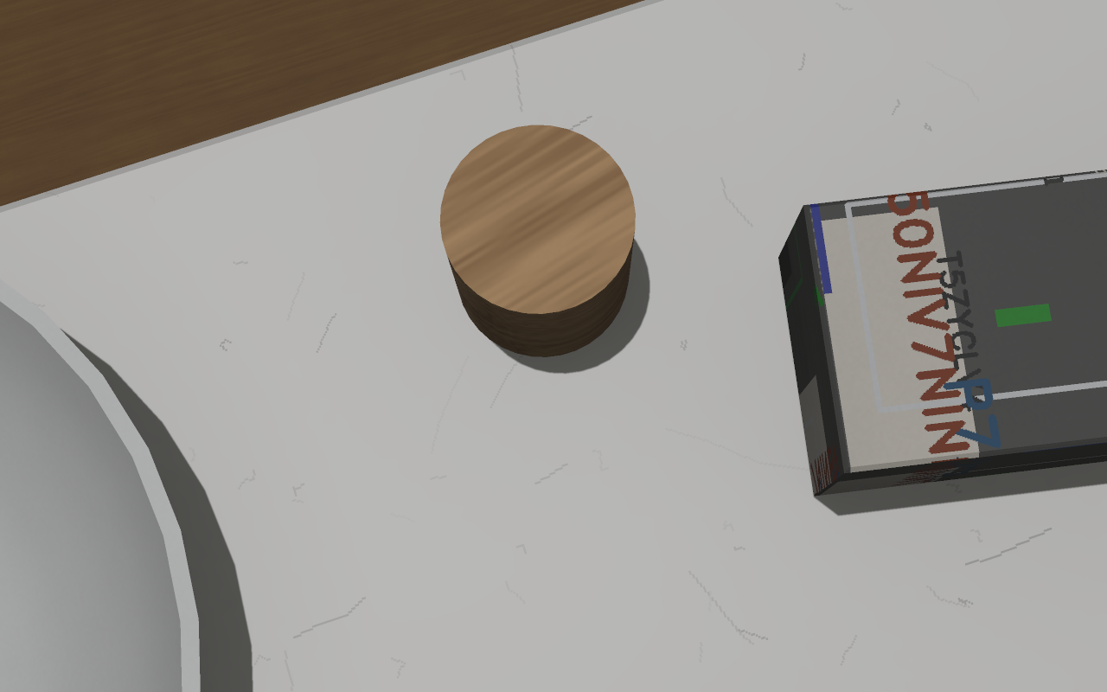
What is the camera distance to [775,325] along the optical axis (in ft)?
1.02

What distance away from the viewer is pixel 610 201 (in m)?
0.28

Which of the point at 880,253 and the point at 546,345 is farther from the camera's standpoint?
the point at 546,345

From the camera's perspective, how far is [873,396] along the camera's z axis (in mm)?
271

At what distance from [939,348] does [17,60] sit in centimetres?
89.4

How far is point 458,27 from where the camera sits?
1048 mm

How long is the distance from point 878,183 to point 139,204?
14.2 centimetres

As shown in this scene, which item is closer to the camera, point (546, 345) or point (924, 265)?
point (924, 265)

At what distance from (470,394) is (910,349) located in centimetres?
8.4

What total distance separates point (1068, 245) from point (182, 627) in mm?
159

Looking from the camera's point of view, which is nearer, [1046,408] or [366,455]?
[1046,408]

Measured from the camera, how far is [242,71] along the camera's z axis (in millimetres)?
1044

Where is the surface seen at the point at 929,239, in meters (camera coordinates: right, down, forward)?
(0.063, -0.018, 0.276)

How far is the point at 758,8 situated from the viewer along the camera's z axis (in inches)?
12.75

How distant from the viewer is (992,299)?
0.898 feet

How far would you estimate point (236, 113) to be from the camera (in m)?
1.04

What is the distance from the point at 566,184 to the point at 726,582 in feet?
0.26

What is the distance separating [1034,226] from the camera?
27.6cm

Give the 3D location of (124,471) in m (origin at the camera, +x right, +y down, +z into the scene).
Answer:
(-0.072, 0.021, 0.278)

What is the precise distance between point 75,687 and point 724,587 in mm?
117

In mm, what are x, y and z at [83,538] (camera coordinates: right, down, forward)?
(-83, 34, 291)
